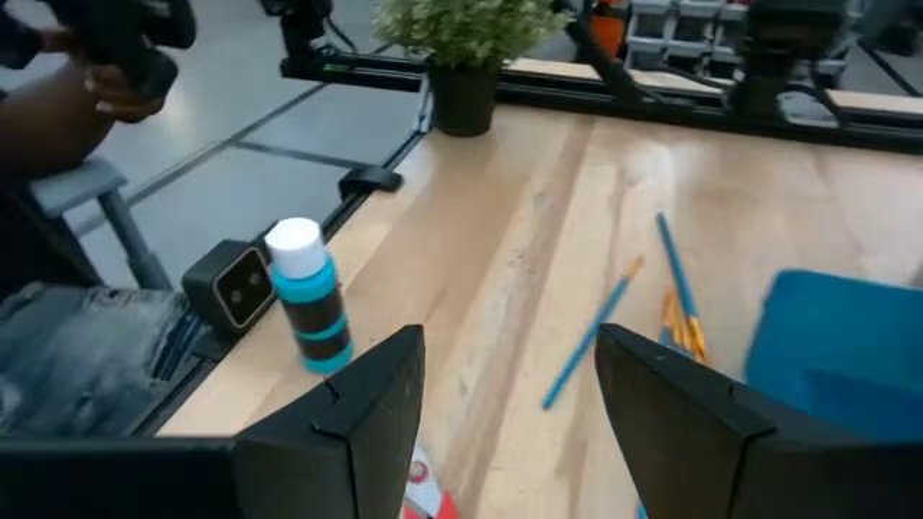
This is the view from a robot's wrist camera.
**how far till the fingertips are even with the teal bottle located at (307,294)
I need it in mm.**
131

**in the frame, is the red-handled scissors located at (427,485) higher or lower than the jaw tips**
lower

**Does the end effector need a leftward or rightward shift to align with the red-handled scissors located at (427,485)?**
left

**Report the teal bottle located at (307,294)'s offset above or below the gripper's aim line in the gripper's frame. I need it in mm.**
down 50

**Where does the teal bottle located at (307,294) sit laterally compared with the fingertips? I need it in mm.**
left 94

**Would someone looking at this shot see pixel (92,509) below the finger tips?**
yes

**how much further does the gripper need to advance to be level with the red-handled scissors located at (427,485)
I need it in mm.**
85

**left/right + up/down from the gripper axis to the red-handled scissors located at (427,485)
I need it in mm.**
left 29, then down 135

